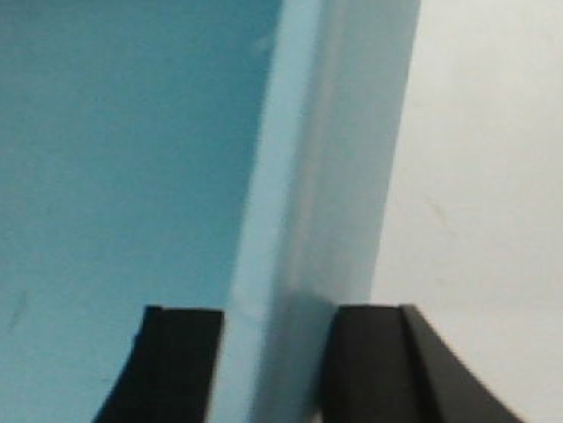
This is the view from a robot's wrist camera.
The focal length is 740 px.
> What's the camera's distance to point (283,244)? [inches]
I'd say 3.7 in.
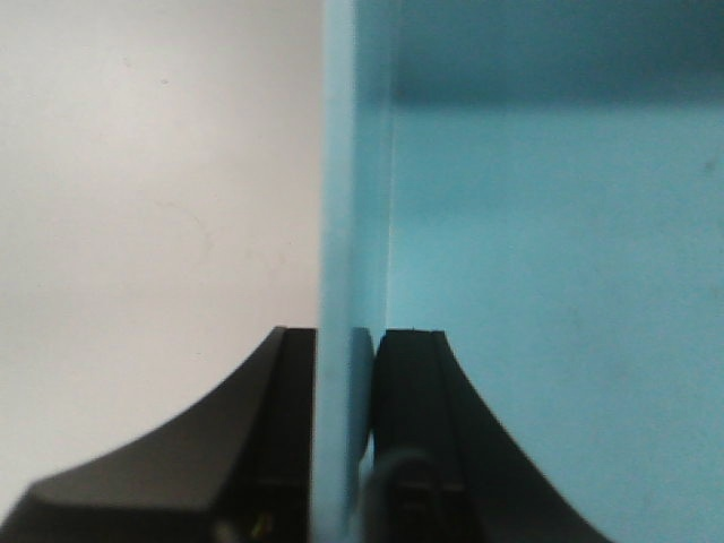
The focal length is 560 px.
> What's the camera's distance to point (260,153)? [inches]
I'd say 11.5 in.
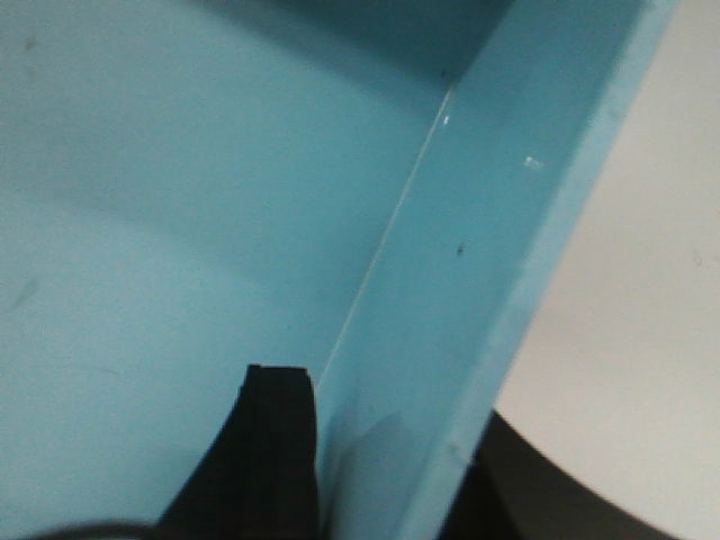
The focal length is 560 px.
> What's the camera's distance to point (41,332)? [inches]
I'd say 7.3 in.
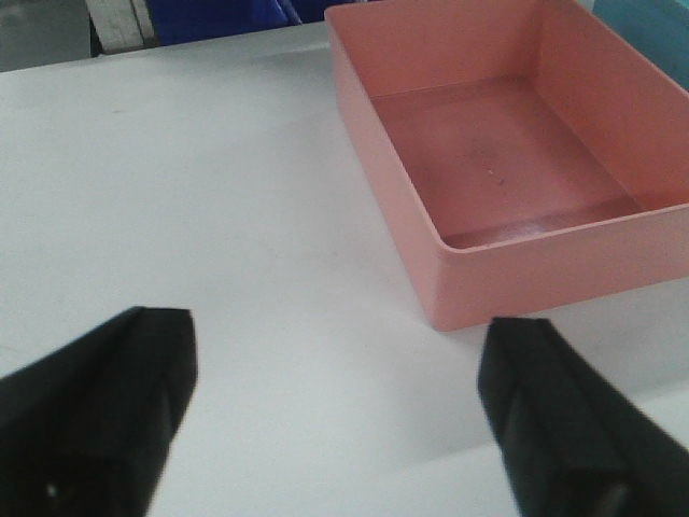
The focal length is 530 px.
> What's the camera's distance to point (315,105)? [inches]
I'd say 20.7 in.
